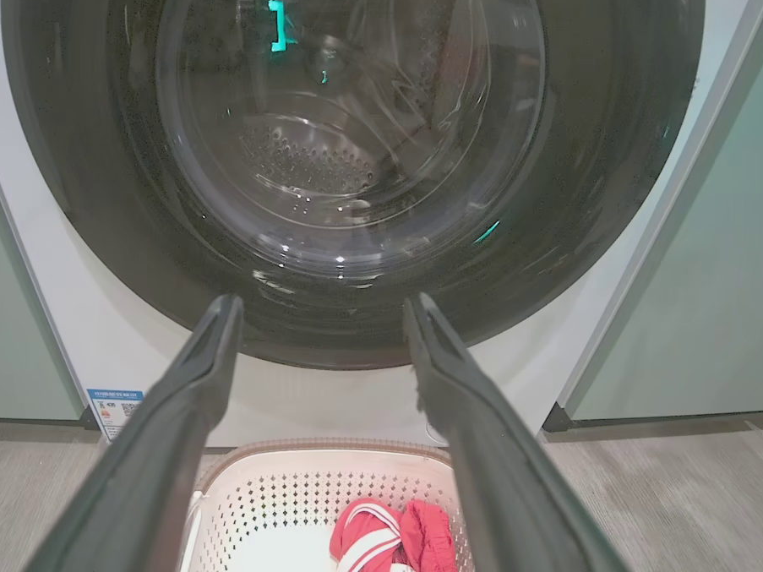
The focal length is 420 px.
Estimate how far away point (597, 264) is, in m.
0.420
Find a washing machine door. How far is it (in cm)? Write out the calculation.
Position in the image: (599, 174)
Edges: (39, 167), (662, 167)
Size in the image = 662 - 39 = 623 px
True size ~ 47.7 cm
Distance = focal length * true size / size in the image = 420 * 47.7 / 623 = 32.2 cm
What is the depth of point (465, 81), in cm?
34.2
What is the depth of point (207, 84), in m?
0.340
